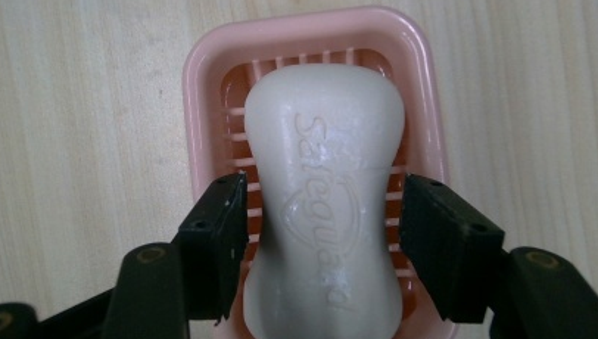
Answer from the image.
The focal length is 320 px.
Of the pair the spot at x=433, y=324 and the spot at x=285, y=294, the one farther out is the spot at x=433, y=324.
Measured from the camera, the pink slatted soap dish seen at x=198, y=106 is 0.109 m away.
Checking the spot at x=93, y=16 against the spot at x=358, y=77, the one with less depth is the spot at x=358, y=77.
The photo places the spot at x=139, y=99 at a depth of 0.140 m.
